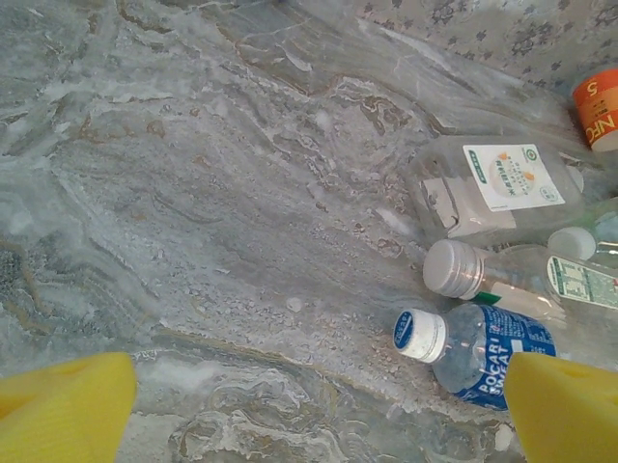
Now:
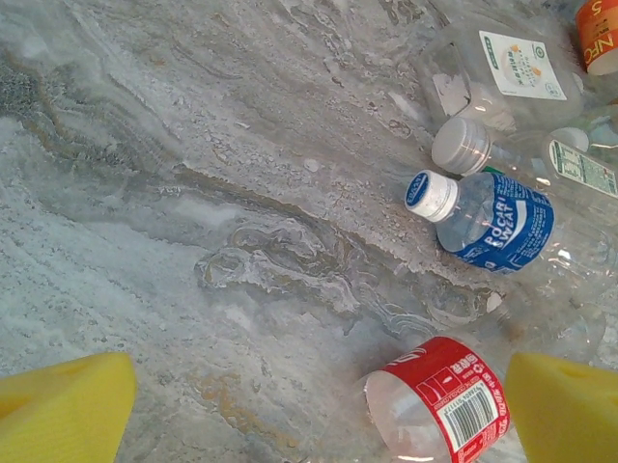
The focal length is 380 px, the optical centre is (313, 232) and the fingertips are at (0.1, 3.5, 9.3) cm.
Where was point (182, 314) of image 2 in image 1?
out of view
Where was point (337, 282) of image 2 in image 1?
[323, 436]
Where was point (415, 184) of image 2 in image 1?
[402, 323]
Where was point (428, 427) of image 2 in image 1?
out of view
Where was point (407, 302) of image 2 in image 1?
[403, 450]
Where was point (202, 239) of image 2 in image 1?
[178, 406]
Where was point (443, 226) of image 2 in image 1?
[437, 363]
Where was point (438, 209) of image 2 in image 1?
[427, 354]
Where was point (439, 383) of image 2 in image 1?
out of view
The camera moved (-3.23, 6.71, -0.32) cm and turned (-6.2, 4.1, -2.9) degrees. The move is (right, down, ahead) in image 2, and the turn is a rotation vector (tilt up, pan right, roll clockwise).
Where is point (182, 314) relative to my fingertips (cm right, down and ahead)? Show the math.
Same point in image 1: out of view, so can't triangulate
Depth by eye ≈ 20.3 cm
Right of the camera ≈ -7.1 cm
Down from the camera ≈ 4.5 cm
From the fingertips = (right, down, depth) − fingertips = (-7.1, 4.5, 20.3) − (0.1, 3.5, 9.3) = (-7.2, 1.0, 11.0) cm
If I closed now, would that point be between the fingertips? no
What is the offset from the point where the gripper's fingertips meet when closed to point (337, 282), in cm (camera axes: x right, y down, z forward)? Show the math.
Same point in image 1: (323, 436)
Lens distortion: small
Corrected for the turn = (323, 436) rotated by (6.2, -4.1, 2.9) degrees = (287, 386)
Parallax in y = 386 − 282 = 104 px
Pixels from centre = 386 − 232 = 154 px
Depth = (focal length × move down − pixels from centre × move ahead) / parallax = (380 × 6.71 − 154 × (-0.32)) / 104 = (2549.8 − (-49.28)) / 104 = 2599.08 / 104 = 25.0 cm
Right of the camera = (x − centre x) × depth / focal length = (337 − 313) × 25.0 / 380 = 1.6 cm
Down from the camera = (y − centre y) × depth / focal length = (282 − 232) × 25.0 / 380 = 3.3 cm
From the fingertips = (right, down, depth) − fingertips = (1.6, 3.3, 25.0) − (0.1, 3.5, 9.3) = (1.5, -0.2, 15.7) cm
If I closed now, would that point be between the fingertips? no
